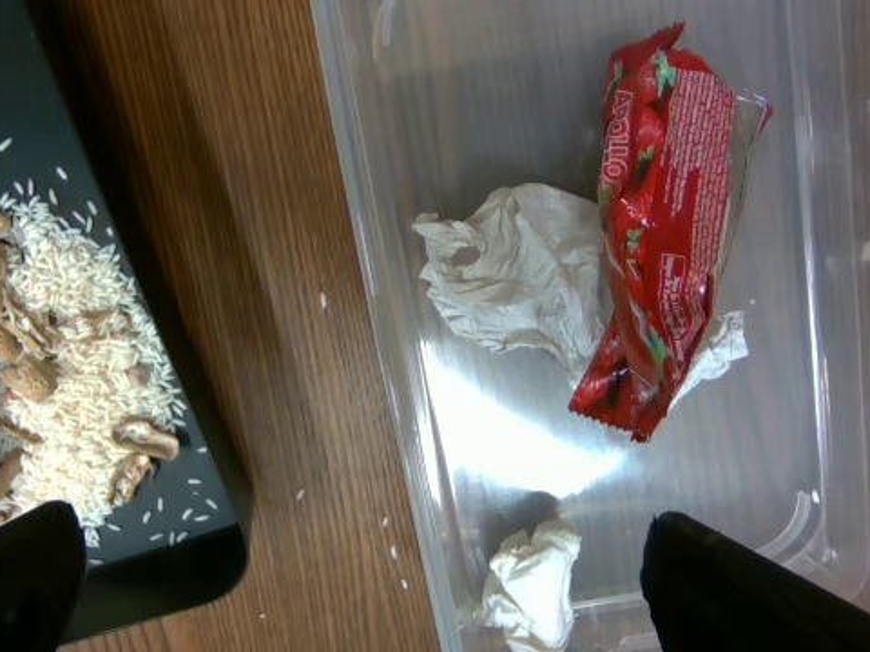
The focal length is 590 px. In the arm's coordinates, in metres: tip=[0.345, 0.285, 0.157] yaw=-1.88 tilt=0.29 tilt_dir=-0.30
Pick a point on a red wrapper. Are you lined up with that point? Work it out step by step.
Red wrapper: at (684, 127)
Where the gripper would land: (365, 343)
Offset right in the picture: about 0.105 m
Offset up in the picture: about 0.083 m
Picture right, in the arm's axes = (cos(yaw), sin(yaw)) = (cos(-1.88), sin(-1.88)) = (-0.304, -0.953)
Picture up, in the arm's axes = (-sin(yaw), cos(yaw)) = (0.953, -0.304)
Move = offset right * picture right + offset up * picture up = 0.105 * (-0.304, -0.953) + 0.083 * (0.953, -0.304) = (0.047, -0.125) m
Target = tip + move = (0.345, 0.285) + (0.047, -0.125) = (0.392, 0.160) m
Distance to move = sqrt(0.047^2 + (-0.125)^2) = 0.134 m
Lined up (within 0.02 m)? 0.134 >= 0.02, so no
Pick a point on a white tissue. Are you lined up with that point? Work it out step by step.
White tissue: at (528, 607)
Where the gripper would land: (365, 343)
Offset right in the picture: about 0.067 m
Offset up in the picture: about -0.102 m
Picture right, in the arm's axes = (cos(yaw), sin(yaw)) = (cos(-1.88), sin(-1.88)) = (-0.304, -0.953)
Picture up, in the arm's axes = (-sin(yaw), cos(yaw)) = (0.953, -0.304)
Move = offset right * picture right + offset up * picture up = 0.067 * (-0.304, -0.953) + (-0.102) * (0.953, -0.304) = (-0.118, -0.033) m
Target = tip + move = (0.345, 0.285) + (-0.118, -0.033) = (0.227, 0.252) m
Distance to move = sqrt((-0.118)^2 + (-0.033)^2) = 0.123 m
Lined up (within 0.02 m)? 0.123 >= 0.02, so no
